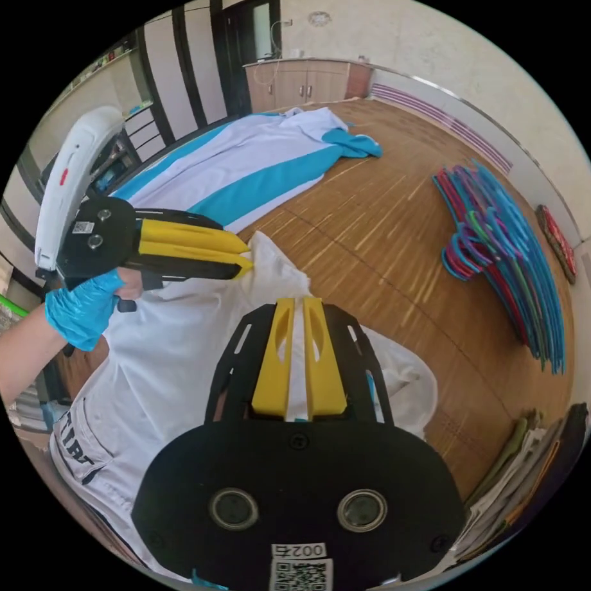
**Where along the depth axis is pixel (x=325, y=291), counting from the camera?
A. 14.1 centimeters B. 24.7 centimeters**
B

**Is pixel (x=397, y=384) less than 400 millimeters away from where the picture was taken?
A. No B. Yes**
B

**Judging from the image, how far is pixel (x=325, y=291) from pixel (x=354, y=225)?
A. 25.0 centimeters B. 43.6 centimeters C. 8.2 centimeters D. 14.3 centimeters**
D

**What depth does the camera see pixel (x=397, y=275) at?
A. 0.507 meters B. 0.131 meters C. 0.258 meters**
C

